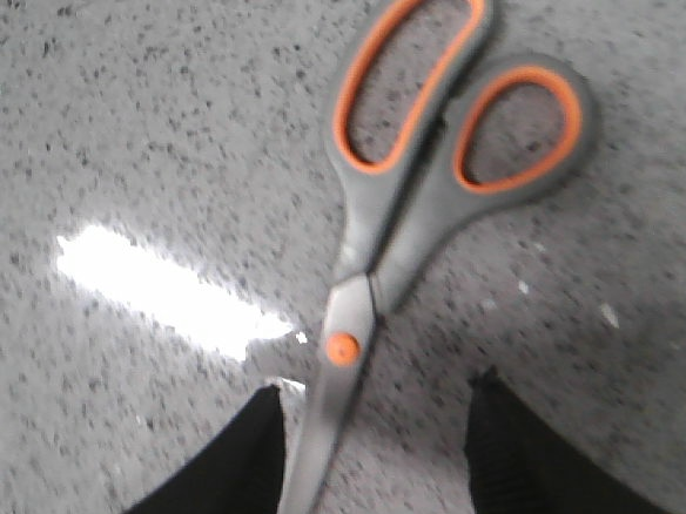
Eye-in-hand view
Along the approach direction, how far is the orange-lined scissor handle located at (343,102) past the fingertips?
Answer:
8.6 centimeters
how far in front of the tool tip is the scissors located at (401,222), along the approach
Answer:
7.4 centimeters
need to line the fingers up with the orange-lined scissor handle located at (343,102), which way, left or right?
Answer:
left
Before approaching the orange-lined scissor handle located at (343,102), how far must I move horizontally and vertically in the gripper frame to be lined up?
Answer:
left by 1.1 centimeters / up by 5.7 centimeters
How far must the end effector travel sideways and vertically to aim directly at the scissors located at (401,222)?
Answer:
right by 0.7 centimeters / up by 2.2 centimeters
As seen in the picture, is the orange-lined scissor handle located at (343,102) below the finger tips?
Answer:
no
